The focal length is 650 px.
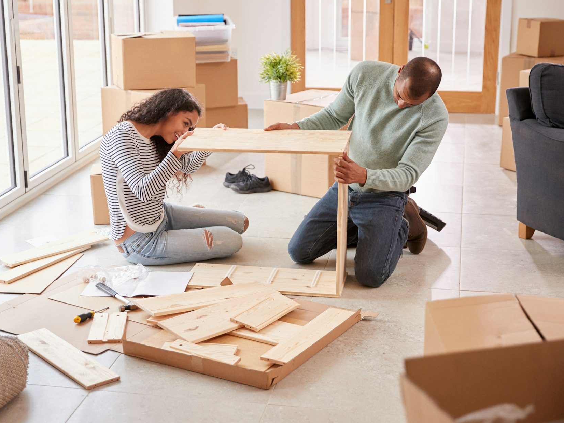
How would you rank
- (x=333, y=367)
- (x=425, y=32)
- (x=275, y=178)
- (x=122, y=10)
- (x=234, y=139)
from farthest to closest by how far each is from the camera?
1. (x=425, y=32)
2. (x=122, y=10)
3. (x=275, y=178)
4. (x=234, y=139)
5. (x=333, y=367)

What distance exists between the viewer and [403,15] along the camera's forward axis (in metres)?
6.39

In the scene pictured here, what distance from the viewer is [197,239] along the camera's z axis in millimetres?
2963

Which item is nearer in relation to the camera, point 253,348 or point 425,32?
point 253,348

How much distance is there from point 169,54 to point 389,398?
2985mm

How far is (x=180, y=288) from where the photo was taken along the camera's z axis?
2662 mm

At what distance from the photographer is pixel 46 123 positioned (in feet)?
14.1

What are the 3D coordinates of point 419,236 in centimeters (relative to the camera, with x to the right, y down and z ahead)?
(65, 12, 309)

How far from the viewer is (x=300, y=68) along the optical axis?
456 centimetres

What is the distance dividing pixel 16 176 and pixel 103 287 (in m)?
1.54

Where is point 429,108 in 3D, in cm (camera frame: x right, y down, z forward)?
(60, -42, 265)

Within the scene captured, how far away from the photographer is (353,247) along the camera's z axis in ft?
10.5

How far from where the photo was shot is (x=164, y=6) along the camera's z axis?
582cm

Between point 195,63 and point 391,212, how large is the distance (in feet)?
8.27

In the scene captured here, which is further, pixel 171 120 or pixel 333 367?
pixel 171 120

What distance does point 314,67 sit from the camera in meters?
6.72

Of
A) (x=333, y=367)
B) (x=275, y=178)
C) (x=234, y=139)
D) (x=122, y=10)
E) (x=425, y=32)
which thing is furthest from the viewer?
(x=425, y=32)

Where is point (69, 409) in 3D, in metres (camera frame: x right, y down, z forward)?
(-0.63, 0.59, 1.90)

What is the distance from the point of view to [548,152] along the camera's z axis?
118 inches

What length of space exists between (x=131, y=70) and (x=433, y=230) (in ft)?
7.22

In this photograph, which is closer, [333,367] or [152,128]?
[333,367]

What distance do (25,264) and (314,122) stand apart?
58.1 inches

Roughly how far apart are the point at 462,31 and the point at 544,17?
757 mm
